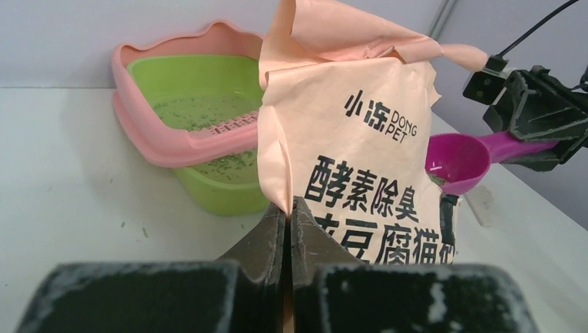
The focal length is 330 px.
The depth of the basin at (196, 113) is 59.5cm.
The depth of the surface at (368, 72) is 14.3cm.
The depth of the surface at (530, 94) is 34.6cm.
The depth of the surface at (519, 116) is 32.1cm.
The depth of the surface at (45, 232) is 35.7cm.
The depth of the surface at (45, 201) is 38.7cm.
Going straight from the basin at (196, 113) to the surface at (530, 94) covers 49.5cm.
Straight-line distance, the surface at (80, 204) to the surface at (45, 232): 4.9cm.
